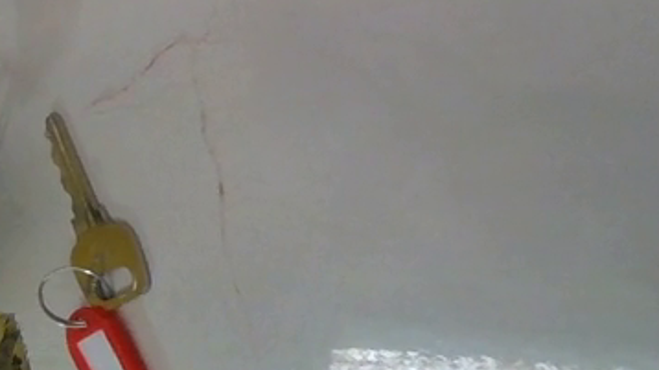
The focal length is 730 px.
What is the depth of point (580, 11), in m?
0.120
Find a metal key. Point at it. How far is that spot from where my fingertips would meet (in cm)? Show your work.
Where the fingertips would meet: at (361, 350), depth ~ 9.4 cm
Metal key: at (107, 247), depth ~ 18.3 cm
Forward = object depth - fingertip depth = 18.3 - 9.4 = 8.9 cm
Right of the fingertips ~ -6.3 cm
Down from the fingertips ~ 0.6 cm
Straight-line distance = sqrt(forward**2 + right**2 + down**2) = sqrt(8.9**2 + (-6.3)**2 + 0.6**2) = 10.9 cm
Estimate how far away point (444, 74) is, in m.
0.134
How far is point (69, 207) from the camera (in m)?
0.192
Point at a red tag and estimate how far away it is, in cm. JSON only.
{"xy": [104, 350], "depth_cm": 18.7}
